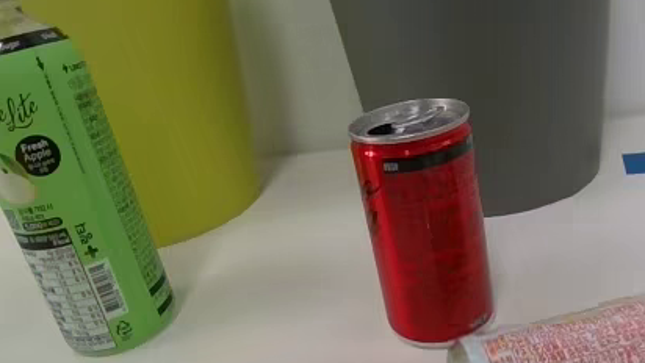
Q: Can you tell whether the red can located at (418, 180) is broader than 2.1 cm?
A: Yes.
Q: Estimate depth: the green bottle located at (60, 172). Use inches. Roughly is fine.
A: 11 in.
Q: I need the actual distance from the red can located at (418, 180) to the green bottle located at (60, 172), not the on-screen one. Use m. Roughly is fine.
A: 0.17 m.
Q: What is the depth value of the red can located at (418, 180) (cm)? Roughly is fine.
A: 25 cm.
